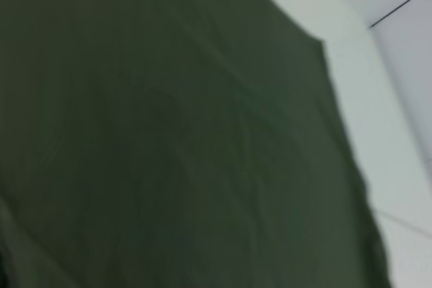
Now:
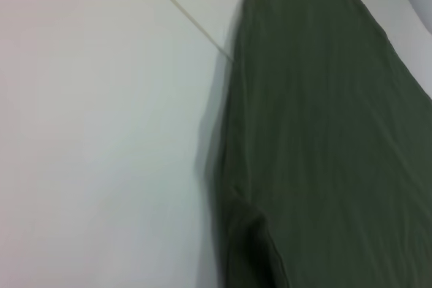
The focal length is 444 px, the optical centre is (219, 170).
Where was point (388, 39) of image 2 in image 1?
out of view
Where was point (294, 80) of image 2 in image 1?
[63, 23]
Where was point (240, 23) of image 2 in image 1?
out of view
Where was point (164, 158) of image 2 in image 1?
out of view
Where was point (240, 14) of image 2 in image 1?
out of view
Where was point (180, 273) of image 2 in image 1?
out of view
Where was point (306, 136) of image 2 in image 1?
[91, 85]
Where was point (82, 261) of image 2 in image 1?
out of view
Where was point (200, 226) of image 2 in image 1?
out of view
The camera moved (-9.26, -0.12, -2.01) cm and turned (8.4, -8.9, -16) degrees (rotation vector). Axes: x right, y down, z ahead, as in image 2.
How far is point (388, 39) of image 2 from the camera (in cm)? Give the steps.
In image 1: out of view, so can't triangulate
Estimated depth ≈ 59.7 cm
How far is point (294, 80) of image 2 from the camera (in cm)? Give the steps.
In image 1: (63, 23)
Lens distortion: small
With the camera's turn undone = (63, 23) rotated by (-8.4, 8.9, 16) degrees = (175, 70)
Shift in x = 175 − 294 = -119 px
Pixels from centre = 175 − 219 = -44 px
Depth = (focal length × move right − pixels from centre × move ahead) ÷ shift = (444 × (-9.26) − (-44) × (-2.01)) ÷ (-119) = (-4111.44 − 88.44) ÷ (-119) = -4199.88 ÷ (-119) = 35.3 cm
